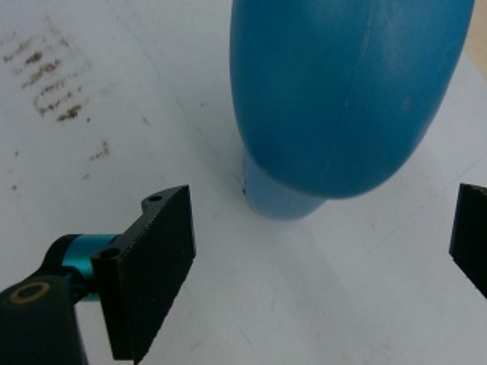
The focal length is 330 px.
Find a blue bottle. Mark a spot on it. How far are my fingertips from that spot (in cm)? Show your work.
Where the fingertips would meet: at (313, 201), depth ≈ 11.2 cm
Blue bottle: at (343, 64), depth ≈ 5.9 cm
Forward = object depth - fingertip depth = 5.9 - 11.2 = -5.3 cm
Right of the fingertips ≈ 0.1 cm
Down from the fingertips ≈ -2.8 cm
Straight-line distance = √(forward² + right² + down²) = √((-5.3)² + 0.1² + (-2.8)²) = 6.0 cm
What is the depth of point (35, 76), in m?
0.214
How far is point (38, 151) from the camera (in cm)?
20.7
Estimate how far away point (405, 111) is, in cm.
6.6
